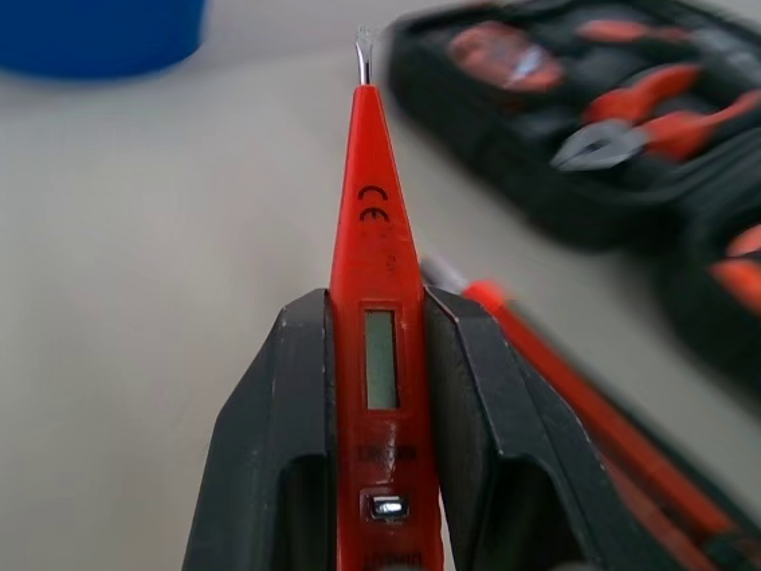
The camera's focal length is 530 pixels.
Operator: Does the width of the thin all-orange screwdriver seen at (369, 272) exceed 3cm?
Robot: no
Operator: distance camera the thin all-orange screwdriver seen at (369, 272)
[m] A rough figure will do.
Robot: 0.09m
